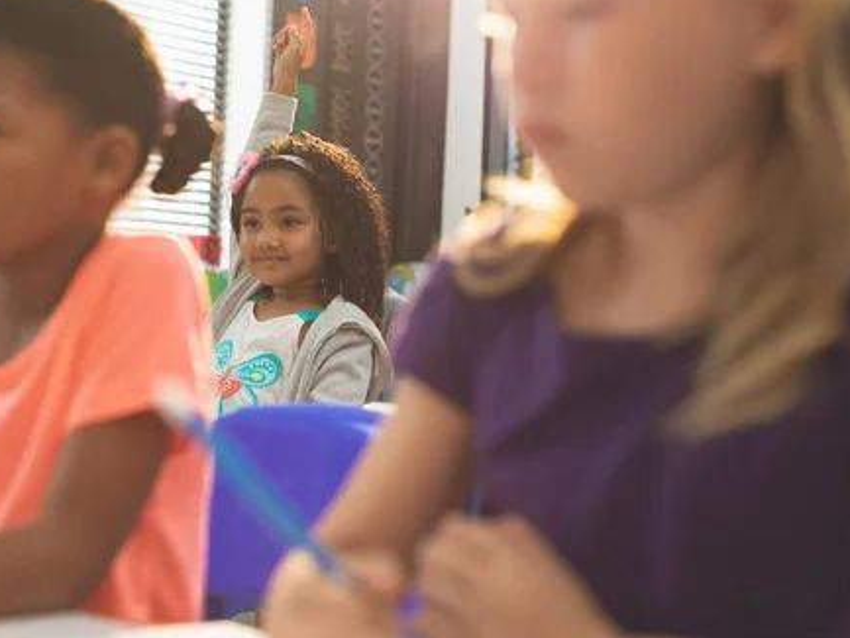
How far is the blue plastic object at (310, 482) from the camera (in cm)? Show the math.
Endpoints: (258, 406), (257, 608)
Physical size ~ 18.2 cm
Size in pixels = sqrt((258 - 257)**2 + (608 - 406)**2) = 202 px
Focal length ~ 1390 px
Distance from the camera = focal length * physical size / size in pixels = 1390 * 18.2 / 202 = 125.2 cm
